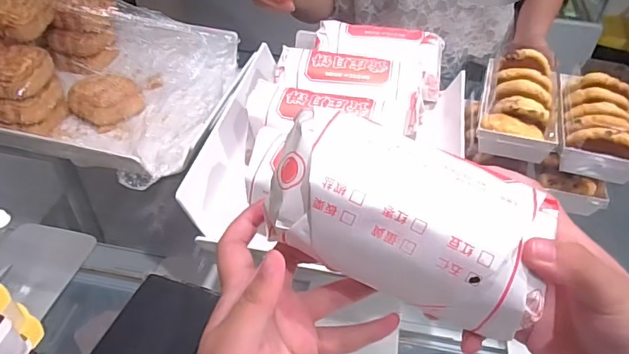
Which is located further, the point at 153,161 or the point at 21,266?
the point at 21,266

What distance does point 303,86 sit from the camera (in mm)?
571

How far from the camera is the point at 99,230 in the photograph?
48.77 inches

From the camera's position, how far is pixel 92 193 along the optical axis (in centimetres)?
114.8

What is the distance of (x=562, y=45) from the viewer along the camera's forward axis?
1.538 m

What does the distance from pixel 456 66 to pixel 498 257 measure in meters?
0.702

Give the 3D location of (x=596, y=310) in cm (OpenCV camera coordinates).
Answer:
(13.9, 6.6, 24.2)

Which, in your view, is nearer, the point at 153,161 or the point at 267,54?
the point at 153,161

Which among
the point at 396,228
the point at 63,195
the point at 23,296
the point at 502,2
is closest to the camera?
the point at 396,228

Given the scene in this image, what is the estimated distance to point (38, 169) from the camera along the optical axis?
3.301 ft

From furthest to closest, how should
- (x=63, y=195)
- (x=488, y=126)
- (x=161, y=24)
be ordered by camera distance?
1. (x=63, y=195)
2. (x=161, y=24)
3. (x=488, y=126)

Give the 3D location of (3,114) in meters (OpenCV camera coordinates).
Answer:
(-0.335, -0.068, 0.553)

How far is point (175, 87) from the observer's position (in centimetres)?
67.3

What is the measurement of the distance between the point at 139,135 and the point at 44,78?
114mm

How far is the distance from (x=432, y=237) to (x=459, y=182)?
0.034 metres

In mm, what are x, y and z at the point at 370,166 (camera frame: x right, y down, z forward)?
(28, -5, 250)

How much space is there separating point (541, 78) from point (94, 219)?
104.8 cm

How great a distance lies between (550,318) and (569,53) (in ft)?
4.896

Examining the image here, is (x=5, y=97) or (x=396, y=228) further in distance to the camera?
(x=5, y=97)

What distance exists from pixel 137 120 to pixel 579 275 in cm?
51.7

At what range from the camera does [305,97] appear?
0.526m

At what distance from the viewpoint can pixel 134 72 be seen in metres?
0.690

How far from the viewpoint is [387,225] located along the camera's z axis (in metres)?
0.242
